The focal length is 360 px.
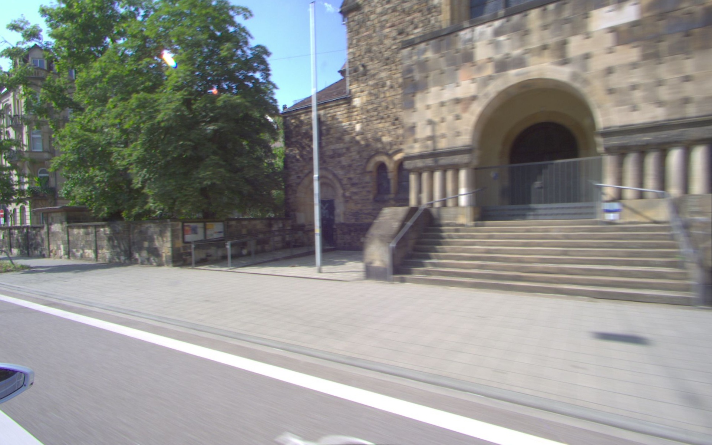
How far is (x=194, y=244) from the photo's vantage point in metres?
13.8

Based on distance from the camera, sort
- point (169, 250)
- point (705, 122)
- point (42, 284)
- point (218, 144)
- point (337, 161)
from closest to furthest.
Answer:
point (705, 122) → point (42, 284) → point (169, 250) → point (218, 144) → point (337, 161)

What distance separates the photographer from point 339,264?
12.6 m

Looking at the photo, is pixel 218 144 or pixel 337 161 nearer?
pixel 218 144

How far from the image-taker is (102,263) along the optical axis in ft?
49.6

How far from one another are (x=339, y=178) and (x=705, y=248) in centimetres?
1337

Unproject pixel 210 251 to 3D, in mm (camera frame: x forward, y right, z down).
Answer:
(14955, -5977, 890)

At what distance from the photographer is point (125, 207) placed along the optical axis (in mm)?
14777

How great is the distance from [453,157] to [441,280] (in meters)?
4.05

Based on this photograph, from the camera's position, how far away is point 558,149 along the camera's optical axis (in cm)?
1206

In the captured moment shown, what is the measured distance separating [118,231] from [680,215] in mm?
18769

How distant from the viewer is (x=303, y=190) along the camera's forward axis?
18594 mm

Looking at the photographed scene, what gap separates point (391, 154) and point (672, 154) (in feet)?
31.2

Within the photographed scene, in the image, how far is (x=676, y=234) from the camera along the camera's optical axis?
757 cm

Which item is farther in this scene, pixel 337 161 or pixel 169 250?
pixel 337 161

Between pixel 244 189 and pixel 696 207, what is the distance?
508 inches

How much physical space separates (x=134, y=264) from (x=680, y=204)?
55.4 feet

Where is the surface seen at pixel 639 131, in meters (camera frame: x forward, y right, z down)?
(8.34, 6.48, -2.16)

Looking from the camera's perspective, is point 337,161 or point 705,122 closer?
point 705,122

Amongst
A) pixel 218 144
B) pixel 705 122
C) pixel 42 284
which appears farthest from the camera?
pixel 218 144

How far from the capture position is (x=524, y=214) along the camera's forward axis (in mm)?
10567

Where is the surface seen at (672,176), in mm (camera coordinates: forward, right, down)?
(8173, 7102, -1139)

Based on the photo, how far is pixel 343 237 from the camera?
17.1 metres
